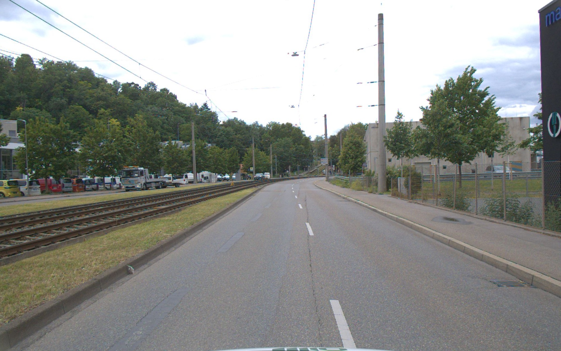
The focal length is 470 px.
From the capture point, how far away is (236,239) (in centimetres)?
1096

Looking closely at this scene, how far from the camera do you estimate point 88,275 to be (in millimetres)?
6538

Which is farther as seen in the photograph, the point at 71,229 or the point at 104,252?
the point at 71,229

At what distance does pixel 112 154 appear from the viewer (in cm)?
5658

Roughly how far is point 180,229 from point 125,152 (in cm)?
5038

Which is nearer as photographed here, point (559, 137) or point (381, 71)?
point (559, 137)

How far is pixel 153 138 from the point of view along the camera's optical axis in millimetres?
69188

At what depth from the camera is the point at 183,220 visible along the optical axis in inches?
576

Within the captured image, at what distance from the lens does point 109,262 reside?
751 centimetres

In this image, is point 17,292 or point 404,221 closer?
point 17,292

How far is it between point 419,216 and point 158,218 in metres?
8.75

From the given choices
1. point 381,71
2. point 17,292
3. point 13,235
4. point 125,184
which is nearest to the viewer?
point 17,292

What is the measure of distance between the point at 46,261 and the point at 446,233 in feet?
28.1

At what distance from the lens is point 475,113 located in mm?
35769

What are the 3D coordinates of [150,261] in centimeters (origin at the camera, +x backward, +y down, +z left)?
(-814, 145, 233)

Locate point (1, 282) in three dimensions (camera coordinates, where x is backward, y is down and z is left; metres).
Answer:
(-6.41, 1.42, 3.85)

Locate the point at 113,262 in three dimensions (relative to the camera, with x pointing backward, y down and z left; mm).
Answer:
(-7546, 1367, 2742)

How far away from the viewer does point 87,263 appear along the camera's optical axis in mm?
7787

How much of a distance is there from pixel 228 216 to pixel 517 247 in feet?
32.9

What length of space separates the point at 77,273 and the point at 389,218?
11542 mm

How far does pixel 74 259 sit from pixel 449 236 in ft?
25.9

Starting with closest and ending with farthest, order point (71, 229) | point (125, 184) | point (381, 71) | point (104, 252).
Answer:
point (104, 252), point (71, 229), point (381, 71), point (125, 184)

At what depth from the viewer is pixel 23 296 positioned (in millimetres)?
5531
